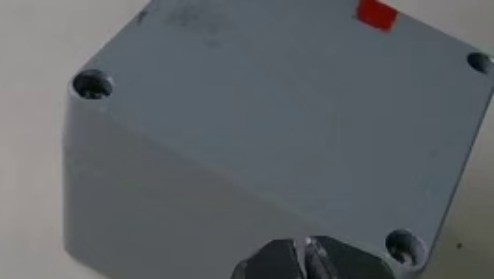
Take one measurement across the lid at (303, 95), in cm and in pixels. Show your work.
Real size ≈ 7.5 cm
Edges: (137, 16), (461, 172)
Size in the image = sqrt((461 - 137)^2 + (172 - 16)^2) = 360 px
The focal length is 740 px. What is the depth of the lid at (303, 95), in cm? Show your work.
Distance from the camera = focal length * real size / size in the image = 740 * 7.5 / 360 = 15.4 cm
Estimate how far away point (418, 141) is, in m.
0.15
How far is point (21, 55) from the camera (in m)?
0.22
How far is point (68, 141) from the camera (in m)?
0.15
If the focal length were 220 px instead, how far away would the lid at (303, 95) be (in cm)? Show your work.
Distance from the camera = focal length * real size / size in the image = 220 * 7.5 / 360 = 4.6 cm
